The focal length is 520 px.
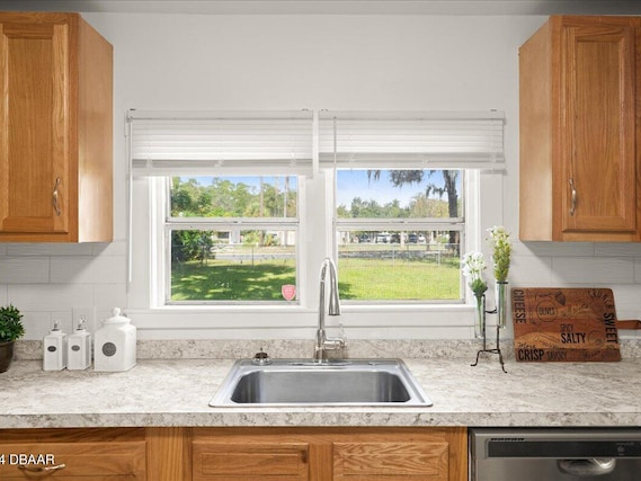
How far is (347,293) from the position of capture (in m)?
2.54

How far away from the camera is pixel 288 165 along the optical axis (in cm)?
237

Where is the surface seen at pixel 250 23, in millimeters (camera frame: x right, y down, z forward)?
(-320, -996, 2396)

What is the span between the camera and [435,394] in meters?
1.83

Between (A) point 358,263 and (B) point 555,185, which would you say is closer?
(B) point 555,185

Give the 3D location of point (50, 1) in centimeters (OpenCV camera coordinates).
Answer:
(-120, -106, 233)

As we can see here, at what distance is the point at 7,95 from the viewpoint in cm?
199

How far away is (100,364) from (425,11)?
2.08 m

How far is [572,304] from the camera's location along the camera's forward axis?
236 centimetres

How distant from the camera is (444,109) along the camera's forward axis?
2.41m

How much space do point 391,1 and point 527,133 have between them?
830 millimetres

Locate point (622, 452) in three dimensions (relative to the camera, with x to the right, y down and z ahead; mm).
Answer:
(952, 668, 1643)

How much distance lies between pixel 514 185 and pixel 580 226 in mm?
445

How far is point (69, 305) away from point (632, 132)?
249 centimetres

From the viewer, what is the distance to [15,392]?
1863 mm

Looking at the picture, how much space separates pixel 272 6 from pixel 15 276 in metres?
1.67

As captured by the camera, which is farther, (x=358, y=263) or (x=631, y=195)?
(x=358, y=263)

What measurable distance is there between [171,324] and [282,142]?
97 centimetres

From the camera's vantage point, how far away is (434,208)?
8.36ft

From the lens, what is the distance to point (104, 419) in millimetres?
1648
